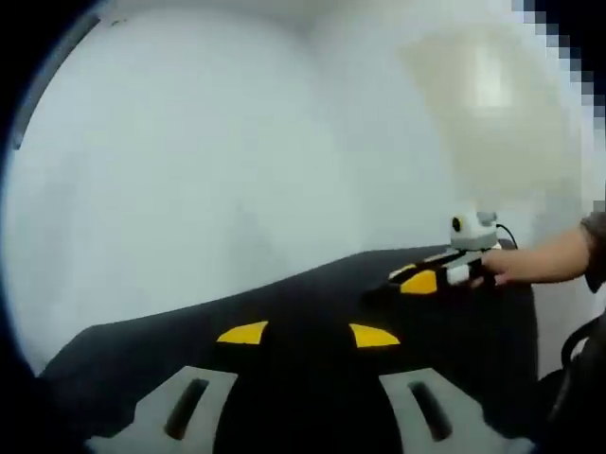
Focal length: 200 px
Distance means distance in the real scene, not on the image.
Prompt: Distance of pixel (350, 192) relative to pixel (333, 181)? Tell me briefly.
Response: About 0.112 m, straight-line.

Prompt: Length of the straight line joining pixel (317, 258) and pixel (479, 192)? Answer in a sentence.
Response: It's about 0.681 m.

Prompt: What's the as-the-crow-flies distance from pixel (371, 83) to pixel (216, 162)? Tell me briefly.
Response: Straight line: 0.780 m.

Prompt: From this vantage point, how far off is pixel (333, 181)? Tell me briefly.
Response: Somewhere near 0.886 m.

